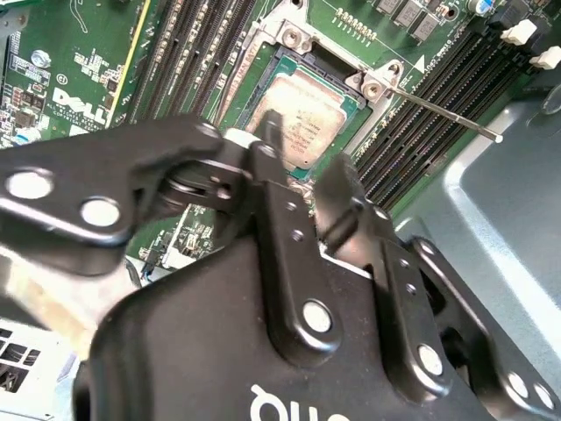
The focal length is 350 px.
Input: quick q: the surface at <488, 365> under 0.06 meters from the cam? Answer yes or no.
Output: no
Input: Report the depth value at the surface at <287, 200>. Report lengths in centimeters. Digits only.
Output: 9.4
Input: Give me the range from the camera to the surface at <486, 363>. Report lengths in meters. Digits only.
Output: 0.091
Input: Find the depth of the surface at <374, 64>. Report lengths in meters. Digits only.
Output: 0.170
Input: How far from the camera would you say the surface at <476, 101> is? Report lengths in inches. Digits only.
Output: 7.1
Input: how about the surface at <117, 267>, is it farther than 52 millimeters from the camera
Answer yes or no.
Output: yes
